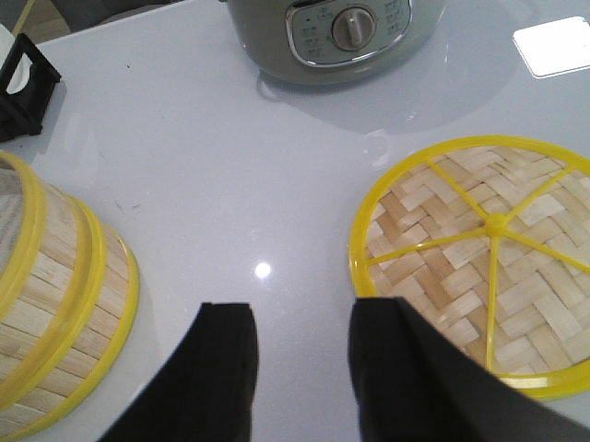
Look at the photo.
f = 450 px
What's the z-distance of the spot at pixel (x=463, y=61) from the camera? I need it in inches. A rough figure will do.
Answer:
Maybe 19 in.
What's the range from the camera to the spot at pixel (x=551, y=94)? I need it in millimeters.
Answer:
Roughly 439 mm from the viewpoint.
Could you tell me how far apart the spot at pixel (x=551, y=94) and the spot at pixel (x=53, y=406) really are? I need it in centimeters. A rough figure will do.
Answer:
Roughly 51 cm in a straight line.
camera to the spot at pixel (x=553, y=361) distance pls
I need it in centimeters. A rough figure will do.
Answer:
Somewhere near 29 cm.
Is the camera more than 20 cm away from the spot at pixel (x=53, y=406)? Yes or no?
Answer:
yes
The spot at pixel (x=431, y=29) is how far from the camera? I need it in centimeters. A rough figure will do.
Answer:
Approximately 49 cm.
